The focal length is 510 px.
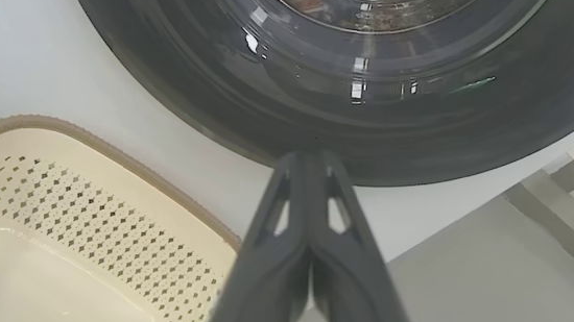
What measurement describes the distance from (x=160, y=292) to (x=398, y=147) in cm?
30.1

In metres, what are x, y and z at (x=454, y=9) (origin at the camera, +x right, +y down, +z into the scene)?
(0.141, -0.126, 0.403)

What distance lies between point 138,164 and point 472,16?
32.9cm

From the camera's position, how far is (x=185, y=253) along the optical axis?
1.765 feet

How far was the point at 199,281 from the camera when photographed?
54.7 cm

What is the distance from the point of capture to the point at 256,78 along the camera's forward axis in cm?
41.9

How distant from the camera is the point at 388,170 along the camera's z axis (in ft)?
1.457

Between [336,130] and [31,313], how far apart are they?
0.331m

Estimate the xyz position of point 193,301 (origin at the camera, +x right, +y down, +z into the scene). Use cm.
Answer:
(-9.3, 14.1, 55.1)

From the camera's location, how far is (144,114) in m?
0.495

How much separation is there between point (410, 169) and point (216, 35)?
201mm

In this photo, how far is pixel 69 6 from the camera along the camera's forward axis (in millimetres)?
424

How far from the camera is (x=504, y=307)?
1.080 metres

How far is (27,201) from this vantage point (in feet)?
1.689

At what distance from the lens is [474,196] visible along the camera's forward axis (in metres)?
0.509

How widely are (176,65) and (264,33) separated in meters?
0.076

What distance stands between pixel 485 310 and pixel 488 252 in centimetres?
17.2

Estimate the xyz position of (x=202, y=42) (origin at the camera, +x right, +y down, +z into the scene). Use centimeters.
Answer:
(-6.7, -9.5, 40.1)
